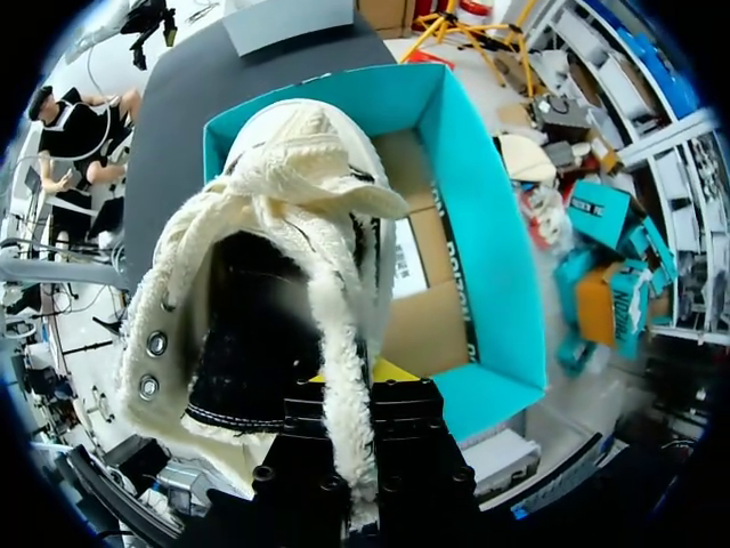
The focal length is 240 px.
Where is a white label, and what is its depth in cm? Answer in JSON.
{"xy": [408, 282], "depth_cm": 34.1}
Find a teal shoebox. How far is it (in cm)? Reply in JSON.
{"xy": [419, 96], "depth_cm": 25.1}
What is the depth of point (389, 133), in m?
0.340
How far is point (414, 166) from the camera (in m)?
0.342
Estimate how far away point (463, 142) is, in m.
0.233
